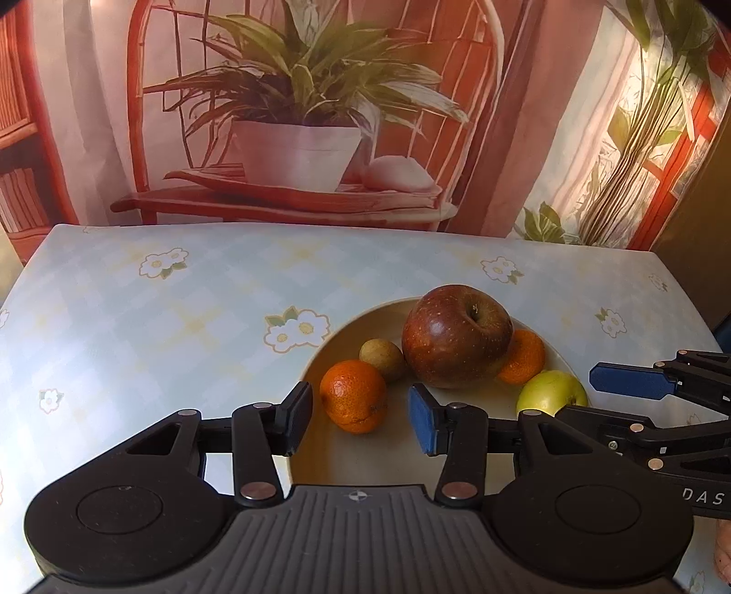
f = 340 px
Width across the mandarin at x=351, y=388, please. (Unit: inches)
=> 1.3 inches
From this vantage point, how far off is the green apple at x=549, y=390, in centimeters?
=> 17.3 centimeters
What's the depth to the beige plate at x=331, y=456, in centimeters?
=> 16.9 centimeters
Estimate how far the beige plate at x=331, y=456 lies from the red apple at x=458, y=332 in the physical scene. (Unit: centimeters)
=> 9.4 centimeters
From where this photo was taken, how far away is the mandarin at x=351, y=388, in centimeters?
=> 16.5 centimeters
